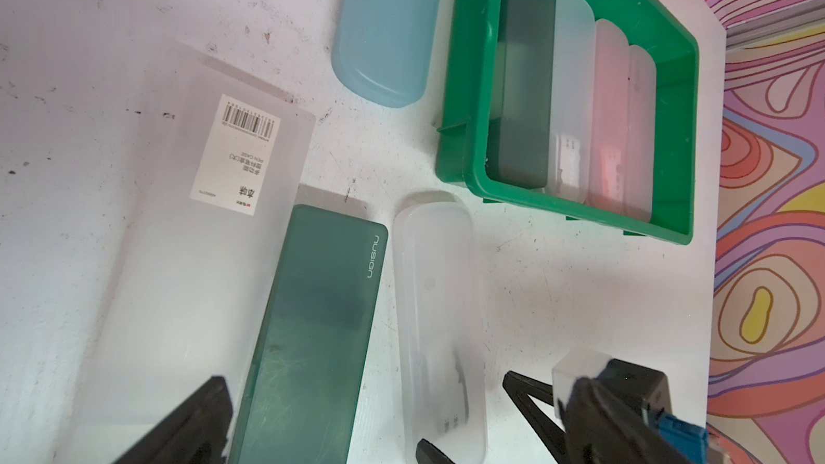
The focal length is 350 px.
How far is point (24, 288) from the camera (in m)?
0.165
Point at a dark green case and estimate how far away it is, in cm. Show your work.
Position in the image: (289, 449)
Edges: (253, 359), (360, 379)
Size in the image = √((360 - 253)² + (379 - 359)²) = 109 px
Physical size ≈ 7.0 cm
Depth = focal length · physical size / size in the image = 350 · 7.0 / 109 = 22.5 cm
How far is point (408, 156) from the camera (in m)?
0.283
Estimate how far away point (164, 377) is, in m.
0.185
